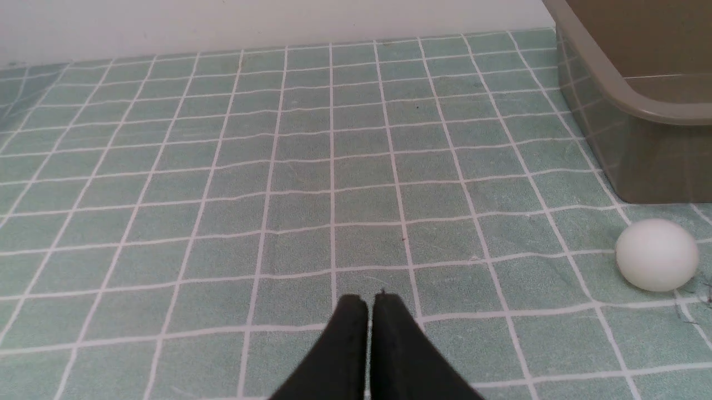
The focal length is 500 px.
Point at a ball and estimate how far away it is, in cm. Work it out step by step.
Position in the image: (656, 254)
Edge pixels: (656, 218), (656, 291)
Size in the image = 291 - 218 = 73 px
True size ≈ 4.0 cm
Distance = focal length · true size / size in the image = 500 · 4.0 / 73 = 27.4 cm
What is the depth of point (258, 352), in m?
0.268
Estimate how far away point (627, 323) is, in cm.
26.7
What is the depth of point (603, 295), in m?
0.281
